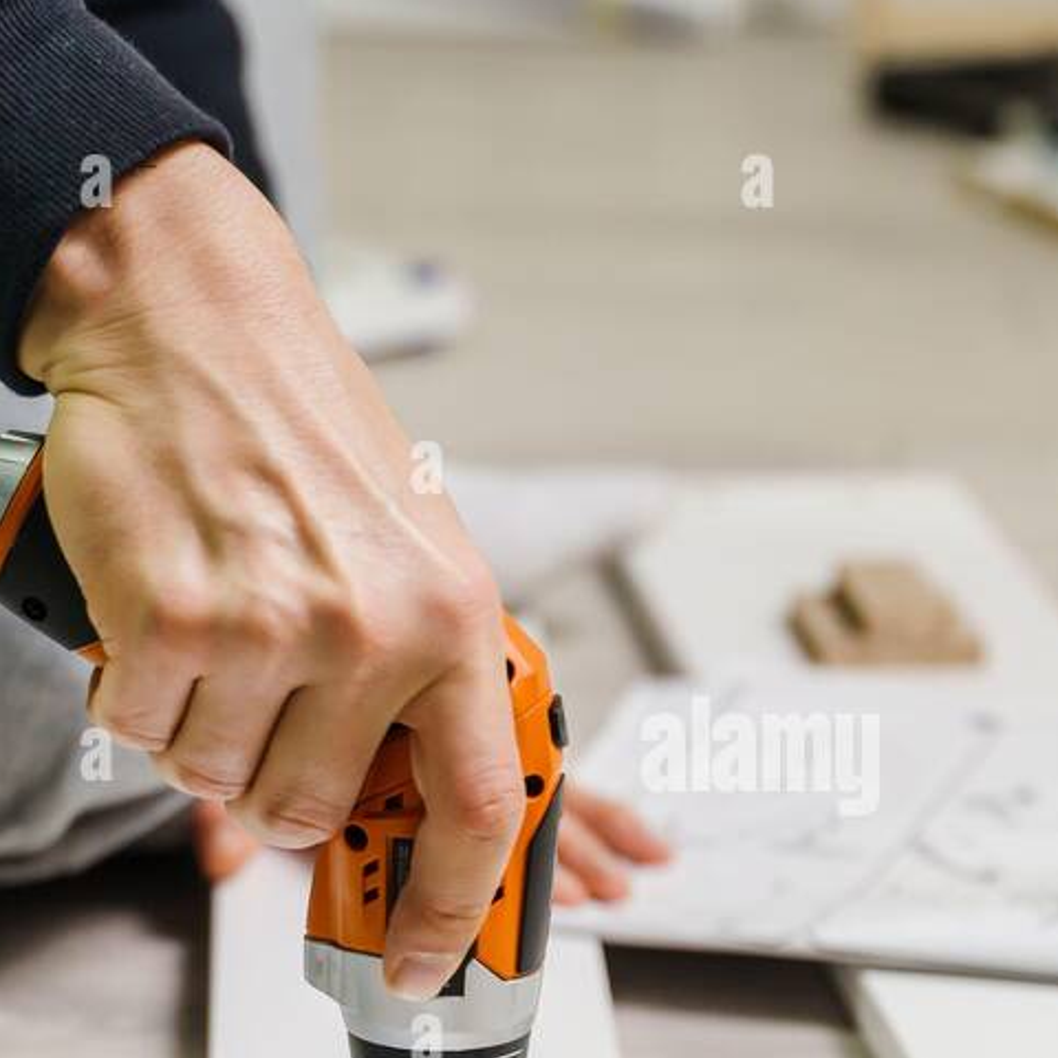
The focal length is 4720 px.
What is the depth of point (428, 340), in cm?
262.8
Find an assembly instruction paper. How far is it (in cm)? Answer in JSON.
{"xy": [922, 818], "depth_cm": 181.9}
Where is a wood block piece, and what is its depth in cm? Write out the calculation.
Position in the image: (882, 618)
Endpoints: (790, 607), (977, 635)
Size in pixels = √((977 − 790)² + (635 − 607)²) = 189 px
Physical size ≈ 8.1 cm
Distance = focal length × physical size ÷ size in pixels = 4720 × 8.1 ÷ 189 = 202.3 cm
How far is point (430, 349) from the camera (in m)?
2.63
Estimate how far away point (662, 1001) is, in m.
1.74
